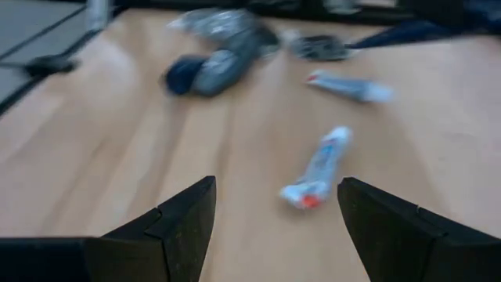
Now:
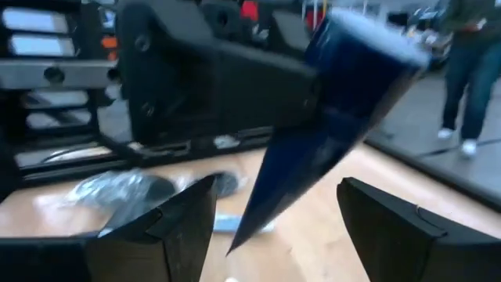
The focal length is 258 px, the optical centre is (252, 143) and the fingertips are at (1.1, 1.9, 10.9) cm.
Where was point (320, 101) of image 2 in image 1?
out of view
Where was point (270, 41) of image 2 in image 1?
out of view
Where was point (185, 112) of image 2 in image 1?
out of view
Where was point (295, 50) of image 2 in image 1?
out of view
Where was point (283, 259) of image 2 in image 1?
[395, 133]
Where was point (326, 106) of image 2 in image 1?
out of view
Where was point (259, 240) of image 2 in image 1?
[368, 108]
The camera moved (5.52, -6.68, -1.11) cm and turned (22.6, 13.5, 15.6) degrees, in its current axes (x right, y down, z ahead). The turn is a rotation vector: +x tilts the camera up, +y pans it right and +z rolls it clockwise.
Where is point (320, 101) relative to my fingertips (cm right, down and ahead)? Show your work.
Same point in image 1: out of view, so can't triangulate
Depth ≈ 9.1 cm
Right of the camera = (x - centre x) · depth / focal length = (320 - 252) · 9.1 / 258 = 2.4 cm
Down from the camera = (y - centre y) · depth / focal length = (101 - 143) · 9.1 / 258 = -1.5 cm
From the fingertips = (right, down, depth) - fingertips = (2.4, -1.5, 9.1) - (1.1, 1.9, 10.9) = (1.3, -3.4, -1.8) cm
Between the fingers? no
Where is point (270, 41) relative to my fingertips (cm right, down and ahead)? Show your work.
Same point in image 1: out of view, so can't triangulate
Depth ≈ 12.7 cm
Right of the camera = (x - centre x) · depth / focal length = (270 - 252) · 12.7 / 258 = 0.9 cm
Down from the camera = (y - centre y) · depth / focal length = (41 - 143) · 12.7 / 258 = -5.0 cm
From the fingertips = (right, down, depth) - fingertips = (0.9, -5.0, 12.7) - (1.1, 1.9, 10.9) = (-0.2, -6.9, 1.8) cm
Between the fingers? no
